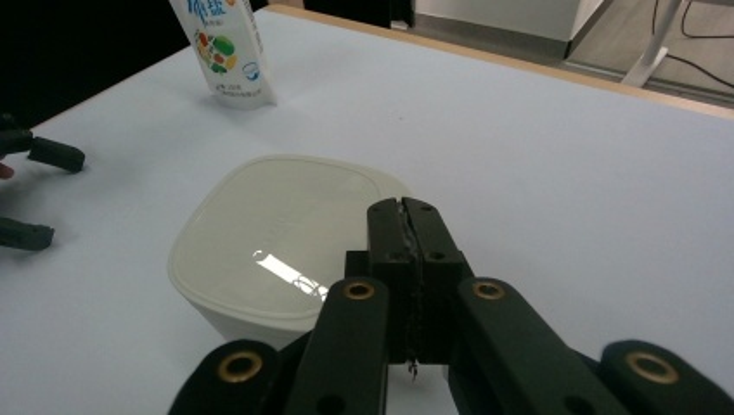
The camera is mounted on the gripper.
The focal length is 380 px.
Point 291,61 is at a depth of 46.0 cm.
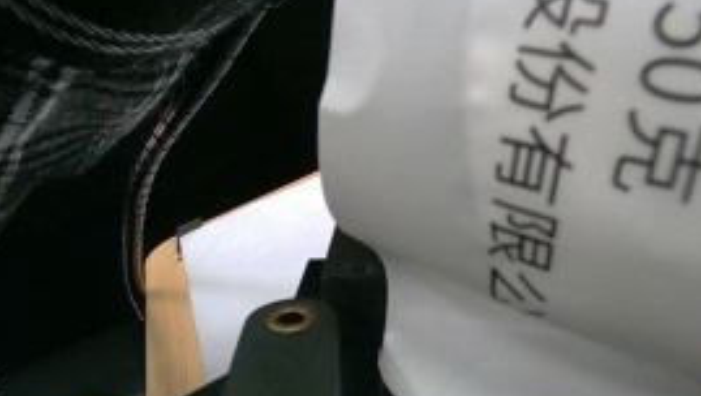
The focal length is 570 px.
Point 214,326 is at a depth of 32.3 cm.
